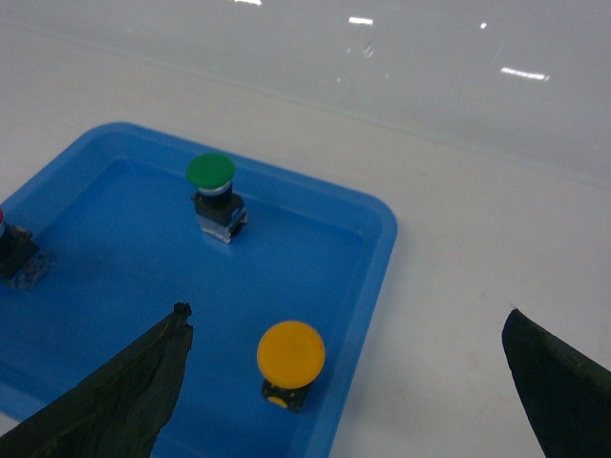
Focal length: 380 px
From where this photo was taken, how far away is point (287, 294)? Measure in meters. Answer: 0.323 m
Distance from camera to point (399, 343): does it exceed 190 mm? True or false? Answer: True
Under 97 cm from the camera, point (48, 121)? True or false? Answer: True
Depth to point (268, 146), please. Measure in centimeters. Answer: 43.7 cm
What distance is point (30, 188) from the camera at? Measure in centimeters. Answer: 34.7 cm
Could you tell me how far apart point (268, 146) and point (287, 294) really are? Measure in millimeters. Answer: 192 mm
